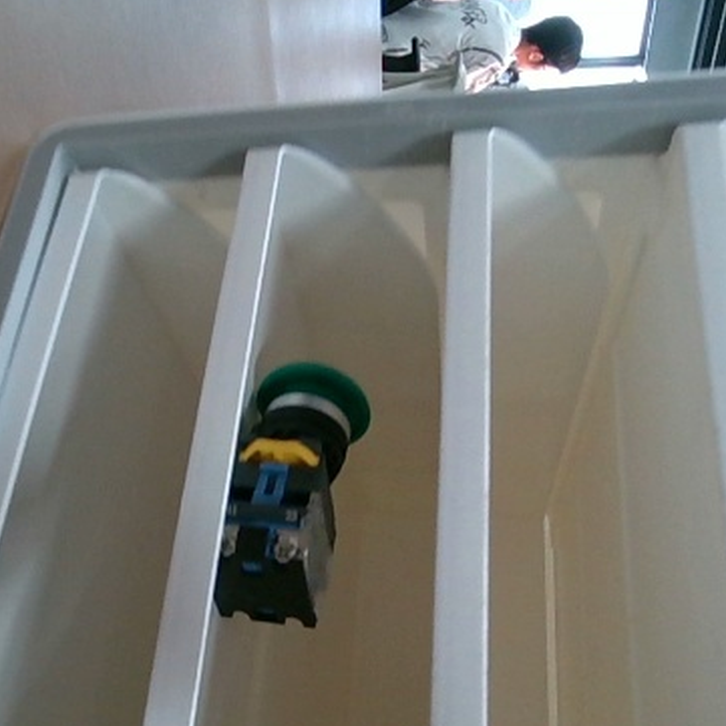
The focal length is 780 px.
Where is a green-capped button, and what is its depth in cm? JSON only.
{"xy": [288, 485], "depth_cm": 21.7}
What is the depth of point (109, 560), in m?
0.29
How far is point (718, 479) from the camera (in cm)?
18.7
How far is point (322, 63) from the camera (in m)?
0.79
